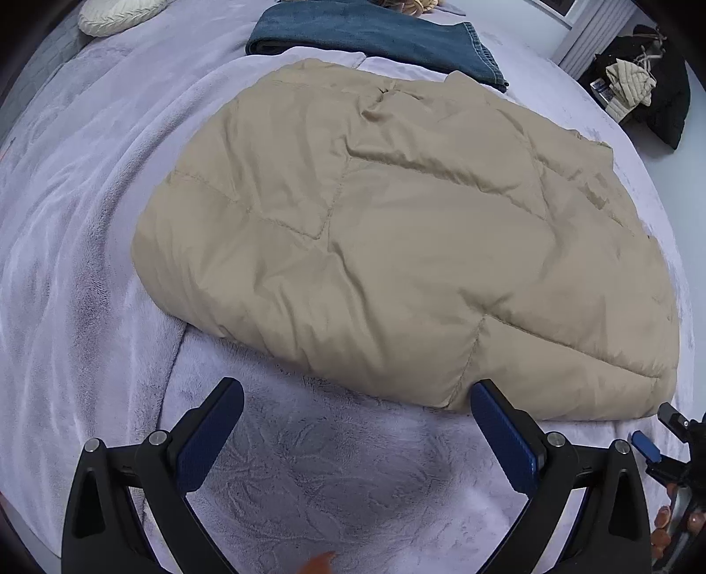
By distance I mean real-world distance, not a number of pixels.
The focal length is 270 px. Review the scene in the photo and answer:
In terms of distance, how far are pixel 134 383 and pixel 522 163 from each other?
27.7 centimetres

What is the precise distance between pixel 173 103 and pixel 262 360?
26.4 centimetres

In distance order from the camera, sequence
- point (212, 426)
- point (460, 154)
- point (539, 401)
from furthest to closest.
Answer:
point (460, 154), point (539, 401), point (212, 426)

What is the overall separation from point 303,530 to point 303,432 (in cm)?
6.6

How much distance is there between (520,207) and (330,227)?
105 millimetres

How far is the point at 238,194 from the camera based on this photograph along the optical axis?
0.430 feet

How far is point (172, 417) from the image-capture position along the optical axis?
0.128m

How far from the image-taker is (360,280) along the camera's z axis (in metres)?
0.113

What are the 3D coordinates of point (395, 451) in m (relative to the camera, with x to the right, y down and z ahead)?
(0.023, 0.086, 0.139)

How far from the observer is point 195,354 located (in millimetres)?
141

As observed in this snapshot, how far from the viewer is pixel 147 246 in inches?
4.48

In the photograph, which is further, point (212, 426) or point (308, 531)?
point (308, 531)

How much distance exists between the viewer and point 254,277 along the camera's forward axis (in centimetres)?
11.4

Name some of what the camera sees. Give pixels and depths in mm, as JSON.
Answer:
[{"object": "large beige quilted puffer jacket", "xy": [397, 239], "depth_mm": 118}, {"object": "lavender fleece blanket", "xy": [308, 477], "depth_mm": 129}]

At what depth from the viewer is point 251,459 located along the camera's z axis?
0.129m

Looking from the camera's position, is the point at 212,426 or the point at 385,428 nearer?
the point at 212,426

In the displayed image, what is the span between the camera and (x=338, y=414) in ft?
0.469

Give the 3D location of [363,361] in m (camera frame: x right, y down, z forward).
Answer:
(0.004, 0.025, 0.110)
